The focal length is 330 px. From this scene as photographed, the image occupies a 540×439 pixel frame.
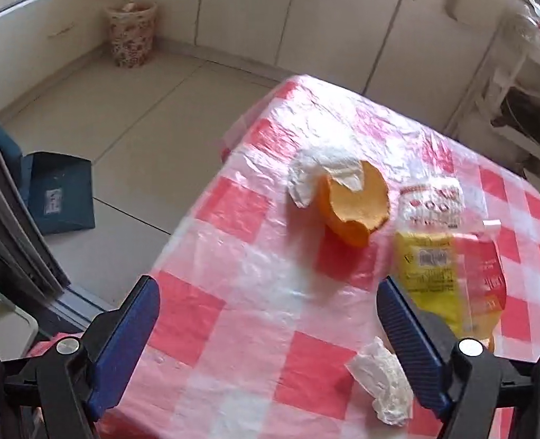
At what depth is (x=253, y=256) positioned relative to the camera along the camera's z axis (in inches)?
10.46

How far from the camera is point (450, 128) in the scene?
1115mm

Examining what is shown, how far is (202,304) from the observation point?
230 millimetres

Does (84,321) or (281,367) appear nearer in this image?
(281,367)

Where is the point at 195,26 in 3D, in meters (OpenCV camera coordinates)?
(-0.315, -0.801, 1.163)

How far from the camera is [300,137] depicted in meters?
0.376

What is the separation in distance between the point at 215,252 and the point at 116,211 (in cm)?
61.9

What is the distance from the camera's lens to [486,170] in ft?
1.432

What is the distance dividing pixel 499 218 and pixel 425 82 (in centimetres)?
88.5

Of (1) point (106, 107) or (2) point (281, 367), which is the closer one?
(2) point (281, 367)

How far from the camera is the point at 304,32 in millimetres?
1069

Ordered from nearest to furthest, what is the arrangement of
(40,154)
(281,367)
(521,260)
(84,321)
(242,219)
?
(281,367)
(242,219)
(521,260)
(84,321)
(40,154)

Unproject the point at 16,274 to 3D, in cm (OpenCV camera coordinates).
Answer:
(-51.0, 12.3, 50.3)

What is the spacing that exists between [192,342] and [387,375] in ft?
0.468

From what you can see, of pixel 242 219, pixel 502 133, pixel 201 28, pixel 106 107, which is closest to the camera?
pixel 242 219

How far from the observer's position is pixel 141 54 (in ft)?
3.820

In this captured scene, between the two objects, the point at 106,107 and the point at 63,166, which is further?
the point at 106,107

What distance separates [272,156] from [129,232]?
541mm

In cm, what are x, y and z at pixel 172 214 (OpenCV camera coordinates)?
(-24.8, -1.1, 80.4)

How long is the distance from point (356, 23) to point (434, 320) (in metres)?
1.179

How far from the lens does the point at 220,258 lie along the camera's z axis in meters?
0.257

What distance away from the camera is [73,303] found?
0.594m
